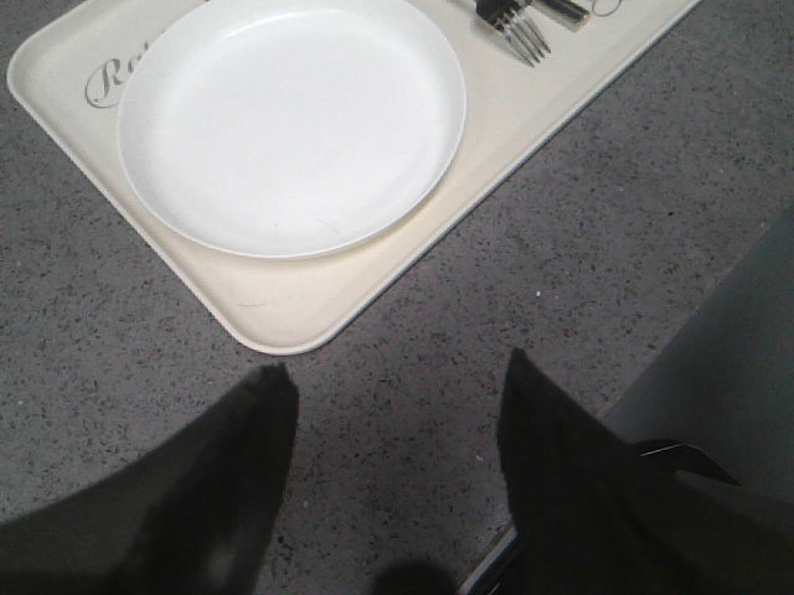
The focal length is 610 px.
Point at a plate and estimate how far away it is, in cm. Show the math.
Location: (288, 127)
Edges: (118, 128), (462, 128)
Apparent size = 462 − 118 = 344 px
True size ≈ 18.1 cm
Depth = focal length × true size / apparent size = 610 × 18.1 / 344 = 32.1 cm
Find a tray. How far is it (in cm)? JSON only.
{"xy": [282, 306], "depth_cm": 29.5}
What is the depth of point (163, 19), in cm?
38.1
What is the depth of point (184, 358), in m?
0.288
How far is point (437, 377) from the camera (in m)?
0.277
